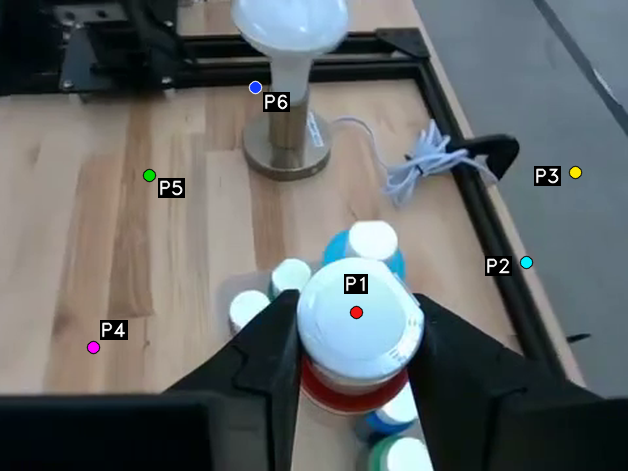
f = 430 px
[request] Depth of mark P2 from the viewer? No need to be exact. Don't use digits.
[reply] forty-one centimetres
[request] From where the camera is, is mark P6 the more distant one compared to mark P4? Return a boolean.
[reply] true
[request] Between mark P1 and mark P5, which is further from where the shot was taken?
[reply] mark P5
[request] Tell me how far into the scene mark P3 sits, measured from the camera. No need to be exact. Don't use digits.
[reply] one hundred sixty-five centimetres
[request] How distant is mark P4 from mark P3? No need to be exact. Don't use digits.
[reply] one hundred eighty-one centimetres
